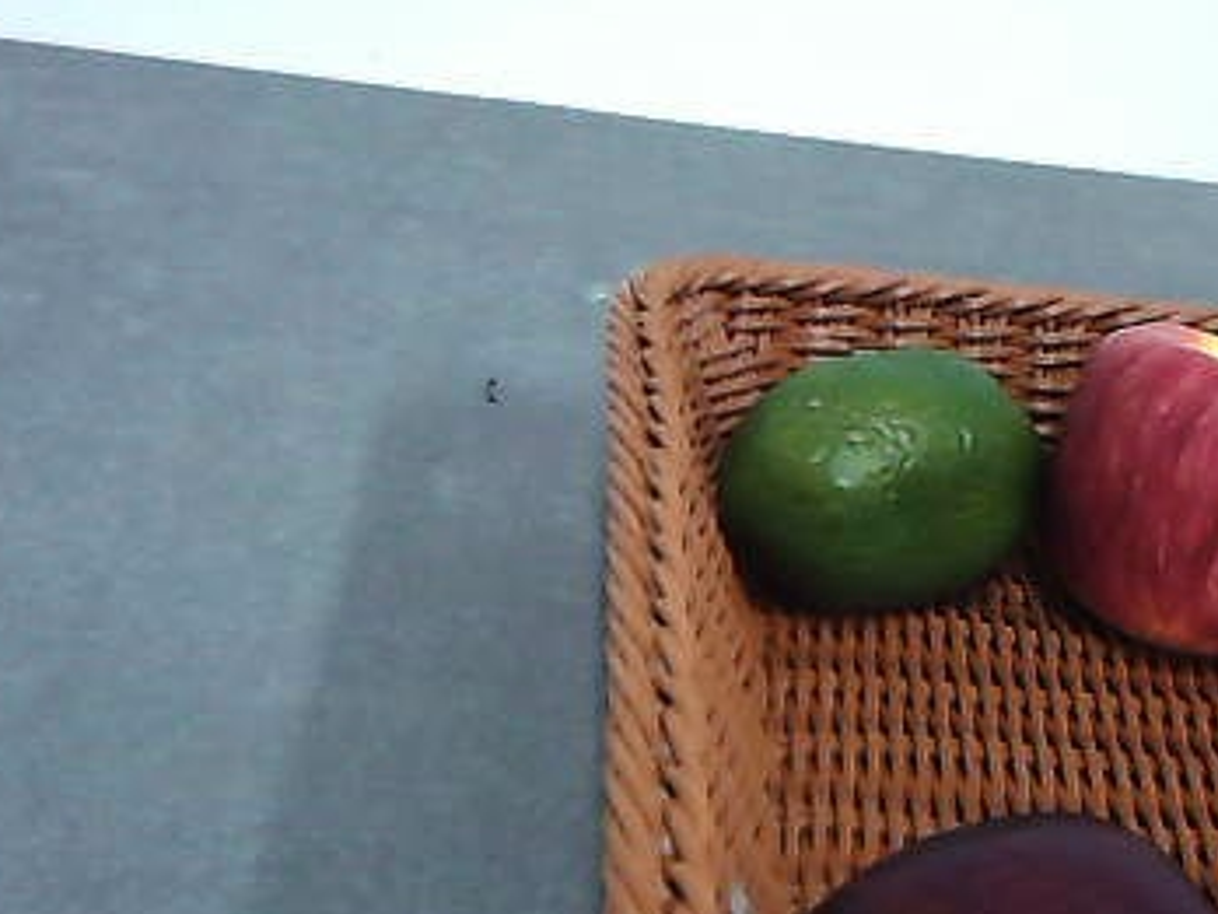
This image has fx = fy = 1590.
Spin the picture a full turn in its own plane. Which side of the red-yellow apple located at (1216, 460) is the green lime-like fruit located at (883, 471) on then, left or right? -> left
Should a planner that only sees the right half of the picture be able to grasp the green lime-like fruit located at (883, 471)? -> yes
